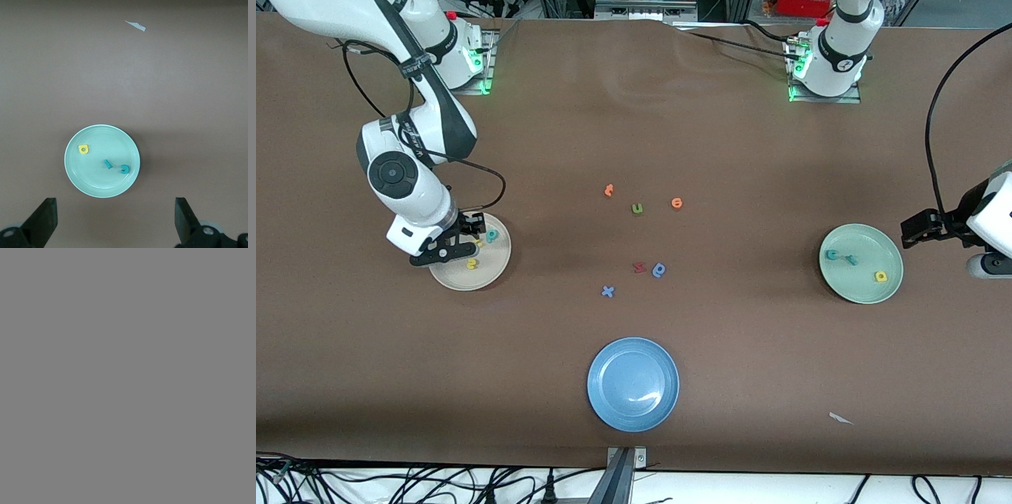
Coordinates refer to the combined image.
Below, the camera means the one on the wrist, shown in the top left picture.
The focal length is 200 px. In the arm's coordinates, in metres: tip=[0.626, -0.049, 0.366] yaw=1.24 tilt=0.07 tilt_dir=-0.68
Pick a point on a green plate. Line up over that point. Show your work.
Green plate: at (96, 181)
Going straight down, the gripper lands at: (129, 127)
Gap right in the image ≈ -0.089 m
Gap up in the image ≈ -0.145 m
Image right, in the arm's axes = (cos(yaw), sin(yaw)) = (cos(1.24), sin(1.24)) = (0.325, 0.946)
Image up, in the arm's axes = (-sin(yaw), cos(yaw)) = (-0.946, 0.325)
Move = gap right · image right + gap up · image up = -0.089 · (0.325, 0.946) + (-0.145) · (-0.946, 0.325) = (0.108, -0.131) m
Target = tip + move = (0.626, -0.049) + (0.108, -0.131) = (0.734, -0.180) m
Distance to move = √(0.108² + (-0.131)²) = 0.170 m
Lined up before the move (within 0.02 m)? 0.170 ≥ 0.02, so no
